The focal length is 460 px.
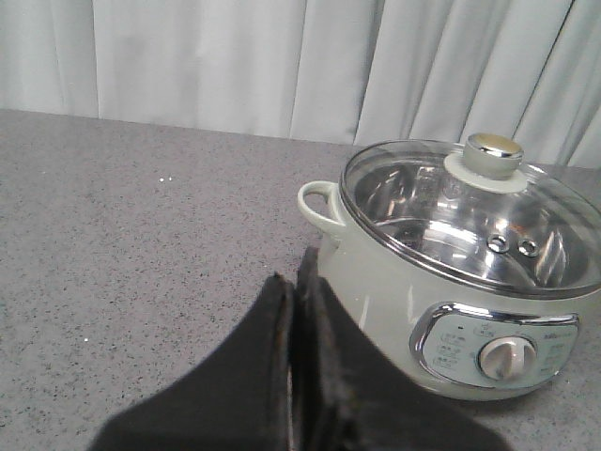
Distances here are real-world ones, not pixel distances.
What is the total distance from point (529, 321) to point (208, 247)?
13.06 inches

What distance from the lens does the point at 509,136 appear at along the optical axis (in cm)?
82.8

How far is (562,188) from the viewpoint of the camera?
1.469ft

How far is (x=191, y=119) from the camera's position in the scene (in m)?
0.780

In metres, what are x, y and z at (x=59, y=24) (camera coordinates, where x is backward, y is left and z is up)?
(-0.674, 0.351, 0.261)

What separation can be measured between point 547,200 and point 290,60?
0.439m

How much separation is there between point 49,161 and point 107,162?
0.073 m

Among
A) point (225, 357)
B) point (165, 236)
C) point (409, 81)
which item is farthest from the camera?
point (409, 81)

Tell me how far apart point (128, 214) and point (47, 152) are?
0.197 meters

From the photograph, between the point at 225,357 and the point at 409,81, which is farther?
the point at 409,81

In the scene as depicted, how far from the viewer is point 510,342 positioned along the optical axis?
0.323 meters

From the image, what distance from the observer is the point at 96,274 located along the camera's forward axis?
1.519 feet

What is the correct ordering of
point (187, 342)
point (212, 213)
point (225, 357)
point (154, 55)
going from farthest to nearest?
point (154, 55)
point (212, 213)
point (187, 342)
point (225, 357)

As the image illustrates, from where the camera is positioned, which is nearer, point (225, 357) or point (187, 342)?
point (225, 357)

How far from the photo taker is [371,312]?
367 mm

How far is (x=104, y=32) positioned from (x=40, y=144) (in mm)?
188

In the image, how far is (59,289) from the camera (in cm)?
44.0

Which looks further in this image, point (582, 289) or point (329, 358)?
point (582, 289)

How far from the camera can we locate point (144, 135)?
739mm

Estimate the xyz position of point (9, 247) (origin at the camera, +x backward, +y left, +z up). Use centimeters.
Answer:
(-48.1, 30.2, -4.4)

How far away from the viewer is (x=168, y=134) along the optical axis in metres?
0.754

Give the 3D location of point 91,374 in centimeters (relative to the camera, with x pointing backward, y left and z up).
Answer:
(-37.0, 16.7, -13.5)

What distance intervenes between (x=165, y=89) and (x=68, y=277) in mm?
387
